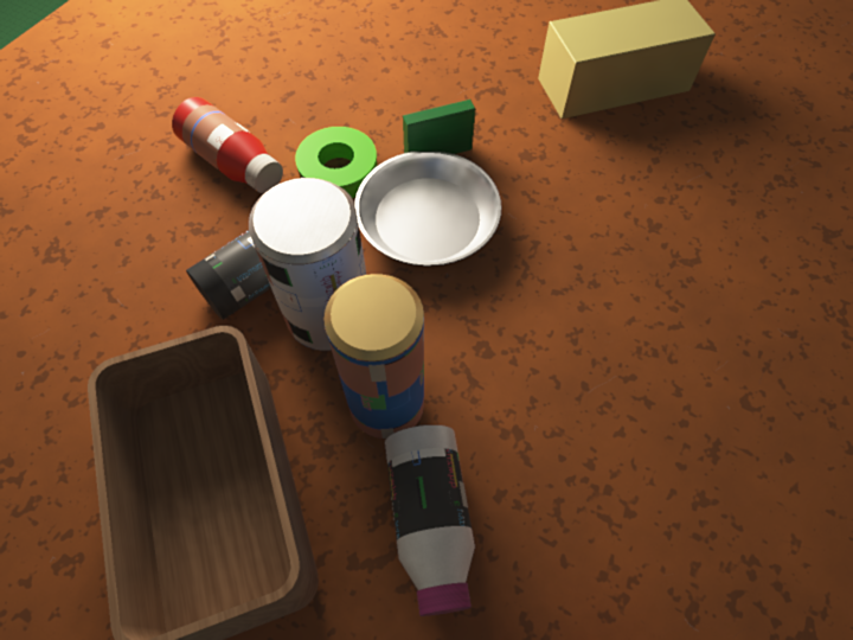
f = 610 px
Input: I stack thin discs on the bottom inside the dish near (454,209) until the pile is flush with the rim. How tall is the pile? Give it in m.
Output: roughly 0.017m
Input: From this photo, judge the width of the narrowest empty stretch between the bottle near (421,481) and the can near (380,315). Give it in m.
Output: roughly 0.009m
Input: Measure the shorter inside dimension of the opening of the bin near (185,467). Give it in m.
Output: roughly 0.088m
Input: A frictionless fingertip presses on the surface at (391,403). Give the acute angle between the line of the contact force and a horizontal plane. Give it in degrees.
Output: roughly 0°
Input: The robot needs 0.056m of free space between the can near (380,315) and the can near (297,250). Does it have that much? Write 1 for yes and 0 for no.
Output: 0
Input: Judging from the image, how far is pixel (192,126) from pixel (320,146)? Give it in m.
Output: roughly 0.109m
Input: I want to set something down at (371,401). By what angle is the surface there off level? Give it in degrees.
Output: roughly 90°
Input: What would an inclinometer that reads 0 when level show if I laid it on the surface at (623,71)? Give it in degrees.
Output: roughly 90°
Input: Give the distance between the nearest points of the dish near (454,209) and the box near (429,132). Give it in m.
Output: roughly 0.006m
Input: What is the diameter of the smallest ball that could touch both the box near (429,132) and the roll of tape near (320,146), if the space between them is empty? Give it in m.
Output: roughly 0.026m
